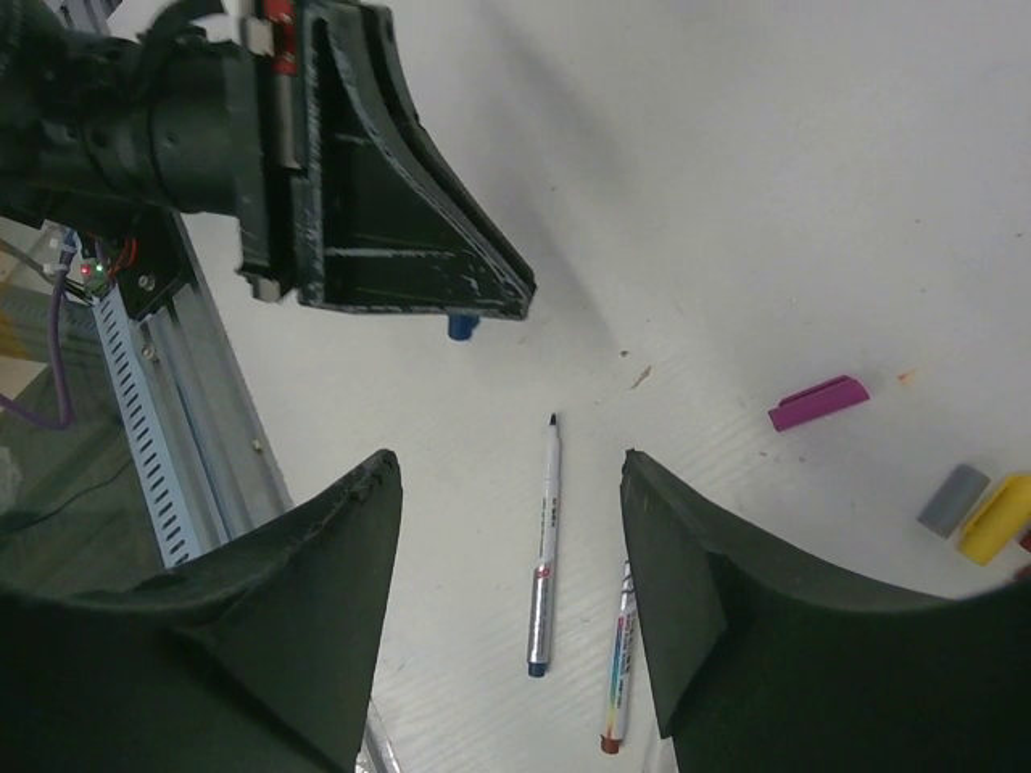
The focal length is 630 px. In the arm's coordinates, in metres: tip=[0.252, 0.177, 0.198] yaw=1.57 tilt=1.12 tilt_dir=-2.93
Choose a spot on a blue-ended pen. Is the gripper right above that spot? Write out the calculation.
Blue-ended pen: pixel (542, 599)
Where the gripper would land: (666, 491)
Error right in the picture ~ -0.065 m
Error up in the picture ~ -0.055 m
Picture right, in the arm's axes = (cos(yaw), sin(yaw)) = (cos(1.57), sin(1.57)) = (0.001, 1.000)
Picture up, in the arm's axes = (-sin(yaw), cos(yaw)) = (-1.000, 0.001)
Move = error right * picture right + error up * picture up = -0.065 * (0.001, 1.000) + (-0.055) * (-1.000, 0.001) = (0.055, -0.065) m
Goal = tip + move = (0.252, 0.177) + (0.055, -0.065) = (0.307, 0.112) m
Length of the move = sqrt(0.055**2 + (-0.065)**2) = 0.085 m
Lined up (within 0.02 m)? 0.085 >= 0.02, so no
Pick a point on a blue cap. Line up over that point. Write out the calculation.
Blue cap: pixel (467, 321)
Where the gripper would land: (666, 491)
Error right in the picture ~ -0.063 m
Error up in the picture ~ 0.070 m
Picture right, in the arm's axes = (cos(yaw), sin(yaw)) = (cos(1.57), sin(1.57)) = (0.001, 1.000)
Picture up, in the arm's axes = (-sin(yaw), cos(yaw)) = (-1.000, 0.001)
Move = error right * picture right + error up * picture up = -0.063 * (0.001, 1.000) + 0.070 * (-1.000, 0.001) = (-0.070, -0.063) m
Goal = tip + move = (0.252, 0.177) + (-0.070, -0.063) = (0.182, 0.114) m
Length of the move = sqrt((-0.070)**2 + (-0.063)**2) = 0.094 m
Lined up before moving (within 0.02 m)? 0.094 >= 0.02, so no
